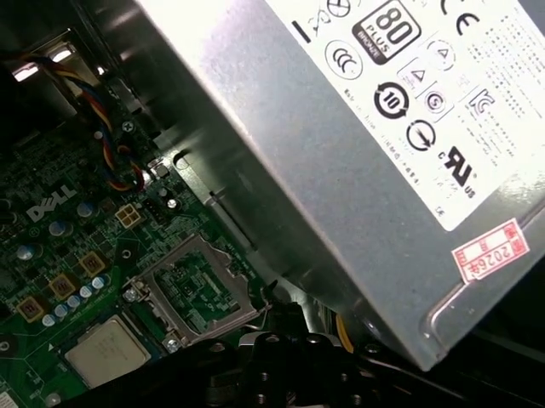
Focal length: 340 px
What's the depth to the surface at [427, 44]? Measure in millimeters. Reply in plain English. Answer: The surface at [427, 44] lies at roughly 63 millimetres from the camera.
What's the depth to the cpu at [106, 348]? Measure in millimeters. Reply in plain English. Answer: The cpu at [106, 348] lies at roughly 175 millimetres from the camera.
What's the depth to the grey power supply at [341, 152]? Measure in millimeters. Reply in plain English. Answer: The grey power supply at [341, 152] lies at roughly 58 millimetres from the camera.
What's the depth to the socket at [198, 290]? Measure in millimeters. Reply in plain English. Answer: The socket at [198, 290] lies at roughly 191 millimetres from the camera.
